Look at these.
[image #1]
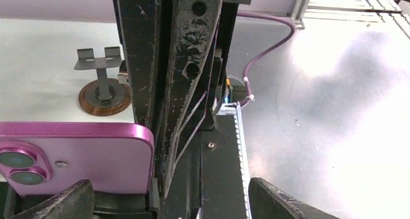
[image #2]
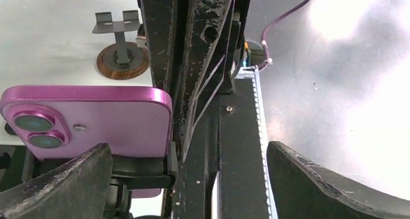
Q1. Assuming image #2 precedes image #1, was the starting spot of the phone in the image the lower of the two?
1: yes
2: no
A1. 2

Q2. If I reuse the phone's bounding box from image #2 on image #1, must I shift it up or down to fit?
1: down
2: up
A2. 1

